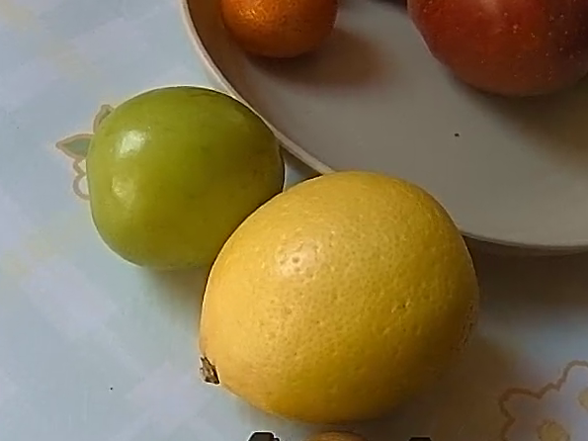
> In this wrist-camera shot, is the beige plate seen at <578, 168> to the right or the left of the green apple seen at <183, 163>?
right
> In terms of the image's left and right, which way does the green apple go to reach the large yellow citrus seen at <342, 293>?
right
> Along the camera's depth axis, is the beige plate seen at <578, 168> closer or farther than the large yellow citrus?
farther
> Based on the photo, is the large yellow citrus too wide to grip with fingers that open to 33 mm? Answer yes or no.
yes
